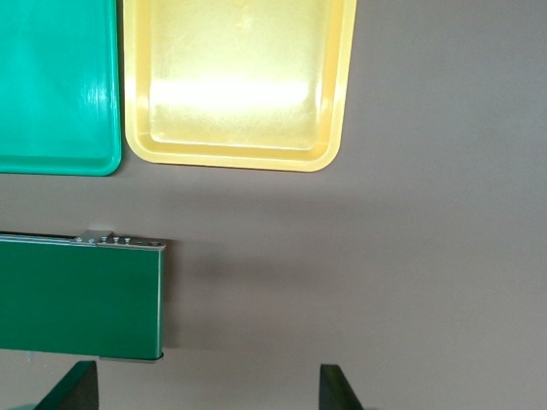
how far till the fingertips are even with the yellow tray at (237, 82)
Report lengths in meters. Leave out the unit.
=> 0.338
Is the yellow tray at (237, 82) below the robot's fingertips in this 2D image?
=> no
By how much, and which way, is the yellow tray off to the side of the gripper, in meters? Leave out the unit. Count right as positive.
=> 0.015
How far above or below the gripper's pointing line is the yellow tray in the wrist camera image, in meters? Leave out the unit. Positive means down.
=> -0.216
